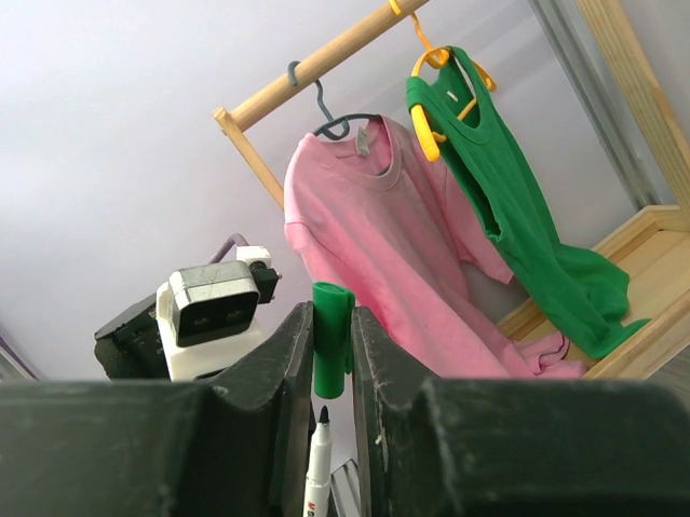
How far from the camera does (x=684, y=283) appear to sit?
627 millimetres

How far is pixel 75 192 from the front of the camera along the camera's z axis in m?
0.60

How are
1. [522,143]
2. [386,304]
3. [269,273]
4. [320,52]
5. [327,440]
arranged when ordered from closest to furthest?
[327,440] < [269,273] < [386,304] < [320,52] < [522,143]

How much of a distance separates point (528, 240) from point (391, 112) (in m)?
0.31

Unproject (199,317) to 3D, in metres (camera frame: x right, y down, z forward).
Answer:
(-0.073, 0.030, 0.210)

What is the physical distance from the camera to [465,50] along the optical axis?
27.57 inches

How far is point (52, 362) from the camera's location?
625 millimetres

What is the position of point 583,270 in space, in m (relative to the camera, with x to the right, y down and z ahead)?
(0.392, 0.020, 0.697)

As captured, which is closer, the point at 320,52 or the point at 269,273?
the point at 269,273

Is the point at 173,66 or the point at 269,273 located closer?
the point at 269,273

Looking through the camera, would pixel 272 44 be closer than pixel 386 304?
No

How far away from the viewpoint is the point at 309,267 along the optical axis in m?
0.41

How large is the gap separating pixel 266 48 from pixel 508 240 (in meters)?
0.44

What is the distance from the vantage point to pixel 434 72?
1.936 ft

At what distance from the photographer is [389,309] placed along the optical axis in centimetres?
45.8

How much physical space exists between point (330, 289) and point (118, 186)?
0.58 m

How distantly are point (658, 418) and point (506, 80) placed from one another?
0.80 m

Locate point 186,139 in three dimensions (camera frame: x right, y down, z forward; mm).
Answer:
(-233, -174, 618)

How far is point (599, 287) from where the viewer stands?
67.4 centimetres

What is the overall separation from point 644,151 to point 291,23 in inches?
25.05

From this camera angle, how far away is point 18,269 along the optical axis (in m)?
0.60

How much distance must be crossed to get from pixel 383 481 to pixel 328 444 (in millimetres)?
105

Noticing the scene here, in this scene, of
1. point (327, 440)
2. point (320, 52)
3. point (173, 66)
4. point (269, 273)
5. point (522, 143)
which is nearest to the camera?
point (327, 440)
